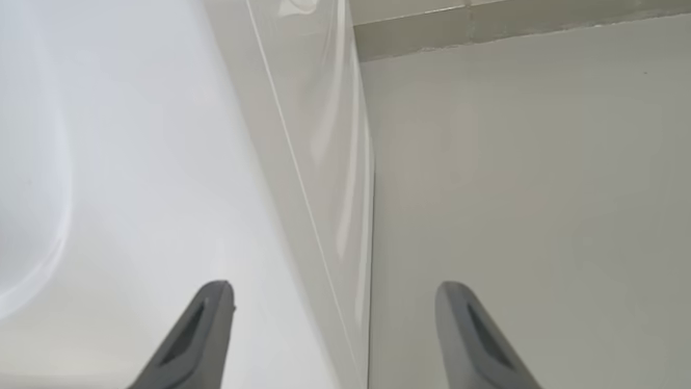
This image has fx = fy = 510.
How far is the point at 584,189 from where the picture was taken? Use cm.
61.9 centimeters
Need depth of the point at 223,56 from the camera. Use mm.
192 millimeters
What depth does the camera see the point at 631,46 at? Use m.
0.821 meters
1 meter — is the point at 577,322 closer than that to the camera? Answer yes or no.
yes
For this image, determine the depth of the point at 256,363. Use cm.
33.7 centimeters
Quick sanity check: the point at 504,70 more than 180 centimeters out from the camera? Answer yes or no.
no
